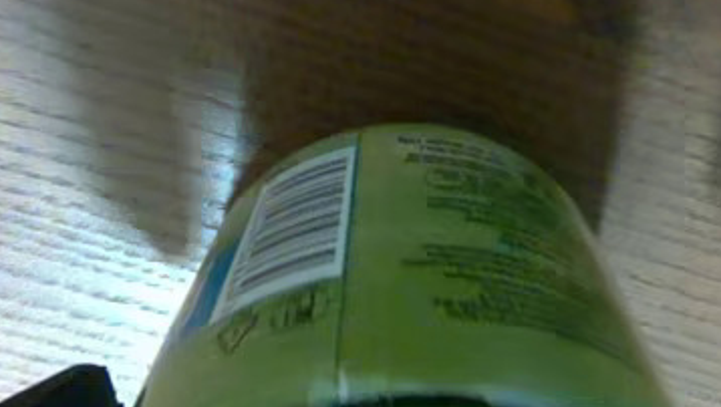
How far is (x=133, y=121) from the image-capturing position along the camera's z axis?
4.32 inches

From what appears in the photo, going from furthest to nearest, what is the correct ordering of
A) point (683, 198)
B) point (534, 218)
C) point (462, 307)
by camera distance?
point (683, 198) > point (534, 218) > point (462, 307)

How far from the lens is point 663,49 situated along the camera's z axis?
3.90 inches

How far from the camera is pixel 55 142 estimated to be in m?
0.112

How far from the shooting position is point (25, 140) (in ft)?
0.368

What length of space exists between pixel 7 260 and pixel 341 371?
88 mm

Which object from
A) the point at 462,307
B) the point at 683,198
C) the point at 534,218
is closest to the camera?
the point at 462,307

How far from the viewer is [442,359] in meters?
0.060

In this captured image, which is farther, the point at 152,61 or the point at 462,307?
the point at 152,61

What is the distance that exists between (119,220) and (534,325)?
3.14 inches

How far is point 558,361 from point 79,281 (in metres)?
0.094

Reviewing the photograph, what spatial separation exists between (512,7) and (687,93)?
0.033 meters

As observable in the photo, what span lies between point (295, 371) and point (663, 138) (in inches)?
3.04

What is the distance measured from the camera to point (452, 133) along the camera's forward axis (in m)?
0.098

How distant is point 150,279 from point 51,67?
0.041 meters

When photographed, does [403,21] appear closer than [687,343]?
Yes

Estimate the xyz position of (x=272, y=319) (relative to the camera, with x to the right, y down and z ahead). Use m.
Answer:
(-0.009, 0.012, 0.070)

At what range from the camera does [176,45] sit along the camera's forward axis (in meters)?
0.103

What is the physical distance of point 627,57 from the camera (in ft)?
0.328

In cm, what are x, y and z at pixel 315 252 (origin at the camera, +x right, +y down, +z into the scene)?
(-0.5, 0.6, 7.7)

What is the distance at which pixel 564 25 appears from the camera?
0.321 feet

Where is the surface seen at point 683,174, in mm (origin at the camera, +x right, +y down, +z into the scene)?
(57, -5, 109)

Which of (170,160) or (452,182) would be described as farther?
(170,160)
